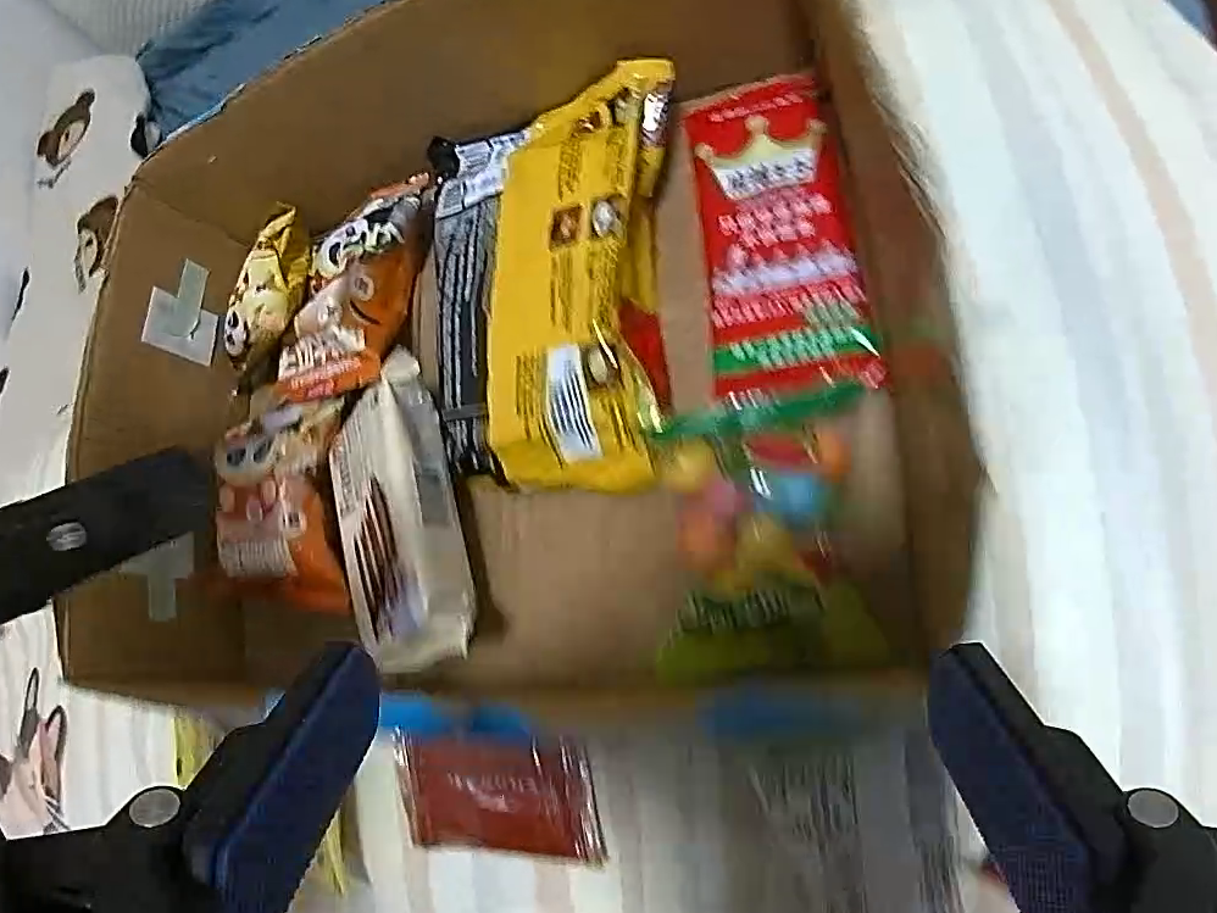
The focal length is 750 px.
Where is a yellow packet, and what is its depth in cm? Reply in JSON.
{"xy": [571, 399], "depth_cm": 27.3}
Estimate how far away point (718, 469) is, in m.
0.277
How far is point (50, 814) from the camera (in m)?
0.382
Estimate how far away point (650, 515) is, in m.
0.286
